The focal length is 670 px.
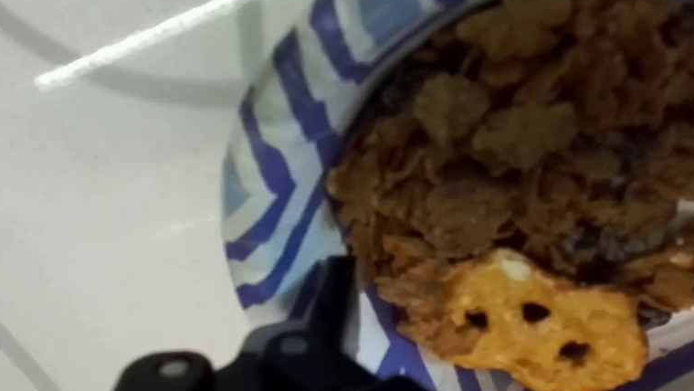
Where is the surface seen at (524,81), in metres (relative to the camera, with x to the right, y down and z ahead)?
(0.034, -0.022, 0.127)

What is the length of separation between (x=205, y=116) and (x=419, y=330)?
0.252ft

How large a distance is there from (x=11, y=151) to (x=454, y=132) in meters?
0.129

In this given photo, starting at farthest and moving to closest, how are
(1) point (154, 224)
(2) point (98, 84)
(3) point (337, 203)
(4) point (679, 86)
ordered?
(1) point (154, 224)
(2) point (98, 84)
(3) point (337, 203)
(4) point (679, 86)

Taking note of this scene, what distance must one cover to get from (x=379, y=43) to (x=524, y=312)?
3.28 inches

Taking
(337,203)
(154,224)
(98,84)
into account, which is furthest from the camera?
(154,224)

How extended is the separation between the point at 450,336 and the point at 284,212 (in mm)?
60

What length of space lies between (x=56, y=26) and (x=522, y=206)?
4.70 inches

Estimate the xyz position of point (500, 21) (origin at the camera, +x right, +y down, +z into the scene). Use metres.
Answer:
(0.027, -0.031, 0.118)

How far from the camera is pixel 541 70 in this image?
125 millimetres

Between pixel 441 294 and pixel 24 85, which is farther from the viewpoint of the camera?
pixel 24 85

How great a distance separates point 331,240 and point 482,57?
0.055 metres

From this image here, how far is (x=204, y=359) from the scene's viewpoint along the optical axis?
4.41 inches

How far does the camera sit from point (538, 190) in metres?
0.139

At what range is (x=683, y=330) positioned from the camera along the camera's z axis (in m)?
0.167

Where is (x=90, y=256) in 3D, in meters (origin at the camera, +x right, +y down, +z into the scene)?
(-0.078, 0.019, 0.212)

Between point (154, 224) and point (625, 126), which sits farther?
point (154, 224)

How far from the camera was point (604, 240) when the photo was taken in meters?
0.150

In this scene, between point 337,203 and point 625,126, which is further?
point 337,203

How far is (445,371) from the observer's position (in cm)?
18.4

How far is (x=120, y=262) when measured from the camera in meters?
0.211

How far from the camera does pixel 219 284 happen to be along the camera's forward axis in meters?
0.208

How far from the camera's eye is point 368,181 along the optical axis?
145 millimetres
